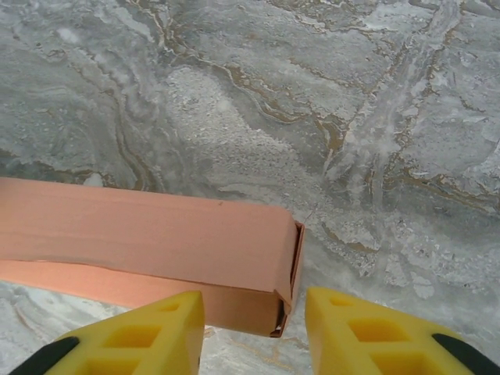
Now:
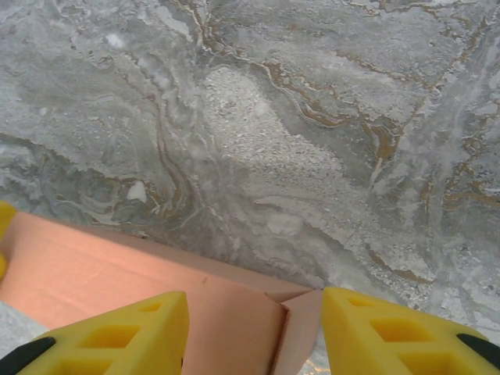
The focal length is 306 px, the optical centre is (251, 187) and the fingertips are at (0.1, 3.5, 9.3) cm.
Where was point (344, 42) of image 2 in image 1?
[296, 52]
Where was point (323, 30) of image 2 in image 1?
[278, 41]
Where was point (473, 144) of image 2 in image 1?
[403, 138]
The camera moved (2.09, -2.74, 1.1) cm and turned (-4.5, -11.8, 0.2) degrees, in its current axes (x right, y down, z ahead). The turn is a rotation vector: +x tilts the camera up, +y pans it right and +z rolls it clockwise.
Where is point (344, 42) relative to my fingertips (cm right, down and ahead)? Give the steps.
Same point in image 1: (296, 52)
Lens distortion: small
With the camera's turn undone = (296, 52) rotated by (4.5, 11.8, -0.2) degrees = (366, 13)
Disparity in y = 13 − 42 = -29 px
Pixels from centre = 13 − 187 = -174 px
Depth = (focal length × move down − pixels from centre × move ahead) ÷ disparity = (306 × (-2.74) − (-174) × 1.1) ÷ (-29) = (-838.44 − (-191.4)) ÷ (-29) = -647.04 ÷ (-29) = 22.3 cm
Right of the camera = (x − centre x) × depth ÷ focal length = (344 − 251) × 22.3 ÷ 306 = 6.8 cm
Down from the camera = (y − centre y) × depth ÷ focal length = (42 − 187) × 22.3 ÷ 306 = -10.6 cm
Offset = (right, down, depth) − fingertips = (6.8, -10.6, 22.3) − (0.1, 3.5, 9.3) = (6.7, -14.1, 13.0) cm
Between the fingers? no
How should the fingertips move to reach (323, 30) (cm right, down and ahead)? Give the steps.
Same point in image 1: (278, 41)
Lens distortion: small
With the camera's turn undone = (278, 41) rotated by (4.5, 11.8, -0.2) degrees = (346, 3)
Disparity in y = 3 − 30 = -27 px
Pixels from centre = 3 − 187 = -184 px
Depth = (focal length × move down − pixels from centre × move ahead) ÷ disparity = (306 × (-2.74) − (-184) × 1.1) ÷ (-27) = (-838.44 − (-202.4)) ÷ (-27) = -636.04 ÷ (-27) = 23.6 cm
Right of the camera ≈ 5.6 cm
Down from the camera ≈ -12.3 cm
Offset = (right, down, depth) − fingertips = (5.6, -12.3, 23.6) − (0.1, 3.5, 9.3) = (5.5, -15.8, 14.3) cm
Between the fingers? no
